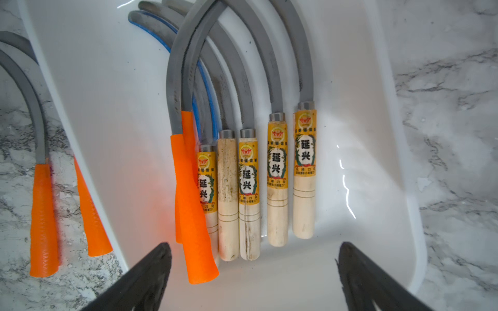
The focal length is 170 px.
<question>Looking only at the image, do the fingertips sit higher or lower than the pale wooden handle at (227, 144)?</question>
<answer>lower</answer>
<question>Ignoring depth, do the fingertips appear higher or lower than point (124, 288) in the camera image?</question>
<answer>higher</answer>
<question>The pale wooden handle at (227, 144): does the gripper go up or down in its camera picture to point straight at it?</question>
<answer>up</answer>
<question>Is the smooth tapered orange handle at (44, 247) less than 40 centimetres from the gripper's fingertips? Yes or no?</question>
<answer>yes</answer>
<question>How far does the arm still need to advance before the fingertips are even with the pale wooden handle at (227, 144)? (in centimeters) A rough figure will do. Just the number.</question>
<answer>11</answer>
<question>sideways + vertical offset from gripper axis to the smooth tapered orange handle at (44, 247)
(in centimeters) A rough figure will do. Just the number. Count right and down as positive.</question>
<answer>-28, 12</answer>
